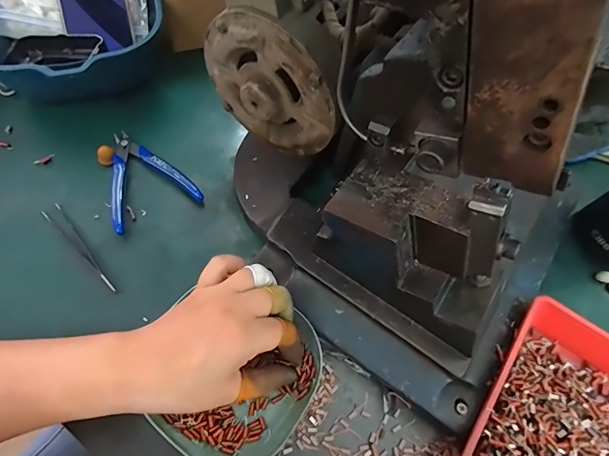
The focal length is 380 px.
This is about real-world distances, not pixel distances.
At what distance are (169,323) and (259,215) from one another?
0.137 meters

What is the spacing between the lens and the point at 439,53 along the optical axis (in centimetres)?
16.5

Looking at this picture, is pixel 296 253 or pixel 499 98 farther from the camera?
pixel 296 253

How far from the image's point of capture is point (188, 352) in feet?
0.818

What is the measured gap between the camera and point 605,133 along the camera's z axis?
1.511 feet

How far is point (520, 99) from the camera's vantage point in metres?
0.161

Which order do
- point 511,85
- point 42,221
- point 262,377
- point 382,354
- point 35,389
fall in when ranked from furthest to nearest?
point 42,221, point 382,354, point 262,377, point 35,389, point 511,85

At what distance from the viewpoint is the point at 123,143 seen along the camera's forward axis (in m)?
0.404

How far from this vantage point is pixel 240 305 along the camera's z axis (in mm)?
269

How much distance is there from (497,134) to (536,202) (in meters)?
0.247

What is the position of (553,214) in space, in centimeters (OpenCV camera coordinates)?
(24.8, -1.3, 39.9)

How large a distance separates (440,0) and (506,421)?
29.7 centimetres

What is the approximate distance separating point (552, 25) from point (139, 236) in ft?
1.147

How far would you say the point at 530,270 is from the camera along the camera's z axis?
14.49 inches

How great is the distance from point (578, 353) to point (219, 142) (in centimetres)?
40.6

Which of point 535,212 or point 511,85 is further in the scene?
point 535,212

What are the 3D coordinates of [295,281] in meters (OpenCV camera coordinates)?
(-0.009, 0.047, 0.340)

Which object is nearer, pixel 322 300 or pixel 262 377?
pixel 262 377

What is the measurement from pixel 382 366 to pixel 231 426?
13.1 centimetres

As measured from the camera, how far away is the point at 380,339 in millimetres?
324

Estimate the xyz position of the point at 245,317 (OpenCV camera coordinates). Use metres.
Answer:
(-0.042, 0.063, 0.265)

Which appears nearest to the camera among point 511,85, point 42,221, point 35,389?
point 511,85

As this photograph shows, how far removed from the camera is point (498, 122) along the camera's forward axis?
17.4cm
